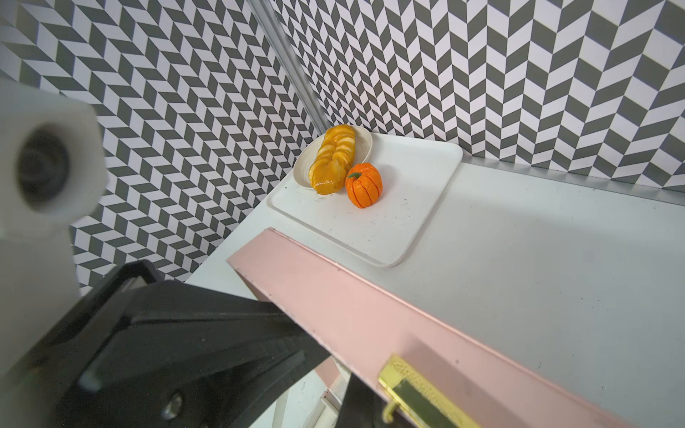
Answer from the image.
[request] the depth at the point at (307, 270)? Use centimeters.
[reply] Close to 10.5 cm.
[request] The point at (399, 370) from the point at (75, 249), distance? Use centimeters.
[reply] Around 63.9 cm.
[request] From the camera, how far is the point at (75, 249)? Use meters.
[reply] Approximately 0.436 m.
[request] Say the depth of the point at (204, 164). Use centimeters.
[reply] The camera is 53.5 cm from the point at (204, 164).
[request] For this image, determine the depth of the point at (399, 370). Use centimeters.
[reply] 6.8 cm or so.
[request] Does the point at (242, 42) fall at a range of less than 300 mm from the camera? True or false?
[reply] False
